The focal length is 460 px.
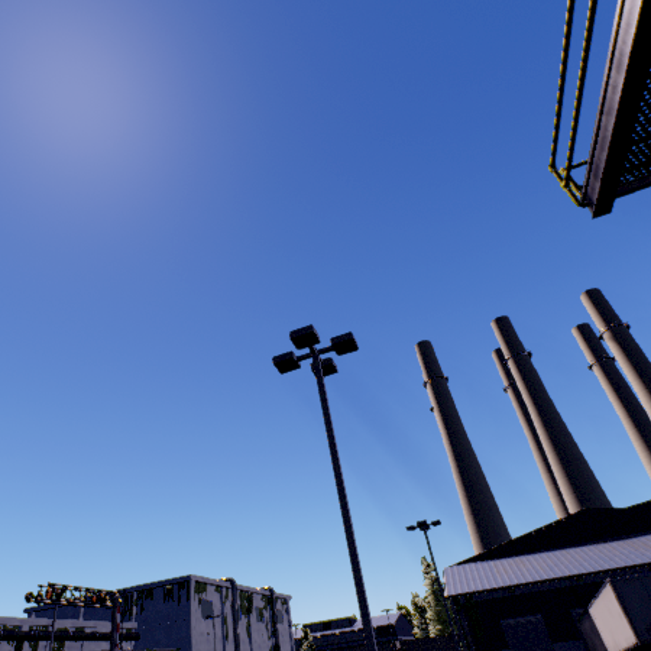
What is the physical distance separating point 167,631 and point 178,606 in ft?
11.4

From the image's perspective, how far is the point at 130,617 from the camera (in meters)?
63.2

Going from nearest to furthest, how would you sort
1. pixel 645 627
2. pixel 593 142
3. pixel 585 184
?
1. pixel 593 142
2. pixel 585 184
3. pixel 645 627

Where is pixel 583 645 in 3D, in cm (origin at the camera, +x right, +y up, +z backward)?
(1842, -2343, -3392)

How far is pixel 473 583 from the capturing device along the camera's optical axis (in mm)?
33800

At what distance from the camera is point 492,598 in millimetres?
36886

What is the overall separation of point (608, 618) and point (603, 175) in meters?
28.2

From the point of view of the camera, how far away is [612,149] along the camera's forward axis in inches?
257

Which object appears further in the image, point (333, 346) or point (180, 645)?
point (180, 645)

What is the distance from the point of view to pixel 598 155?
687cm

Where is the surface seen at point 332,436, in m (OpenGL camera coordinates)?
(0.07, -2.90, -11.77)

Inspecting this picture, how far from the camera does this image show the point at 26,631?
45.7 meters

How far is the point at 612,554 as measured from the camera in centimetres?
3366

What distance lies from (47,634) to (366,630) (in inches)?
2325

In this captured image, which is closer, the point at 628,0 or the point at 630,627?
the point at 628,0

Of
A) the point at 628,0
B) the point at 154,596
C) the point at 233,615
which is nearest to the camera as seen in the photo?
the point at 628,0

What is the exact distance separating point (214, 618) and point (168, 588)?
9.36 metres

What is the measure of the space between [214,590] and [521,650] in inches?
2029

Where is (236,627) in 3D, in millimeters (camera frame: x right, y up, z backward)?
(-14662, -48726, -69356)

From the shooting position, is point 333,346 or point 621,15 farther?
point 333,346

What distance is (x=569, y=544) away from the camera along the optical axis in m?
37.7

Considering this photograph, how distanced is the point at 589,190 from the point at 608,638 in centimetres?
3041
